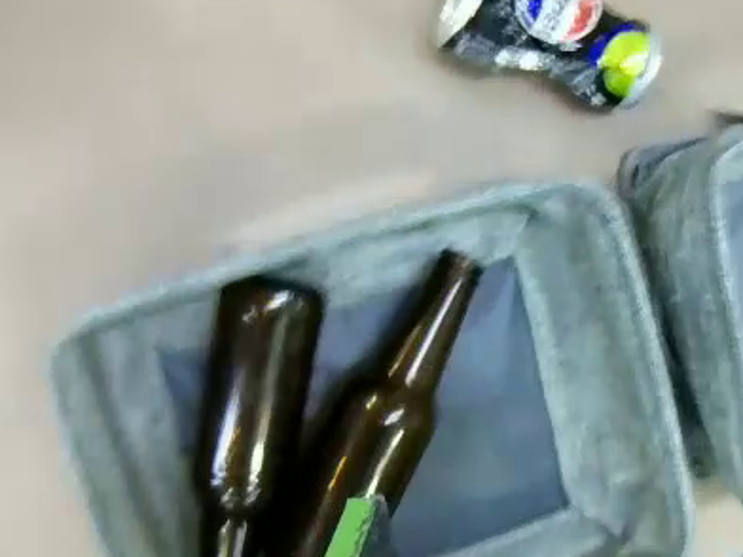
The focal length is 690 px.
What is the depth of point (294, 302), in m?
0.324
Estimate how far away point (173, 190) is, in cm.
36.3
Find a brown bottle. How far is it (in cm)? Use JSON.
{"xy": [370, 448], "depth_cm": 33.6}
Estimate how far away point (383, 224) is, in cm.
30.4
